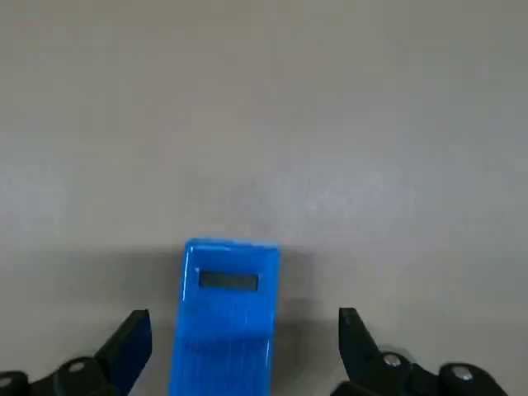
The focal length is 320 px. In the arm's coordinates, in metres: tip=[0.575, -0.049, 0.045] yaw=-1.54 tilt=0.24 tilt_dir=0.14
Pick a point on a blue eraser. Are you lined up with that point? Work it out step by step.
Blue eraser: at (227, 309)
Where the gripper would land: (248, 309)
Error right in the image ≈ -0.011 m
Error up in the image ≈ -0.001 m
Image right, in the arm's axes = (cos(yaw), sin(yaw)) = (cos(-1.54), sin(-1.54)) = (0.031, -1.000)
Image up, in the arm's axes = (-sin(yaw), cos(yaw)) = (1.000, 0.031)
Move = error right · image right + error up · image up = -0.011 · (0.031, -1.000) + (-0.001) · (1.000, 0.031) = (-0.001, 0.011) m
Target = tip + move = (0.575, -0.049) + (-0.001, 0.011) = (0.574, -0.038) m
Length of the move = √((-0.001)² + 0.011²) = 0.011 m
Lined up (within 0.02 m)? 0.011 < 0.02, so yes
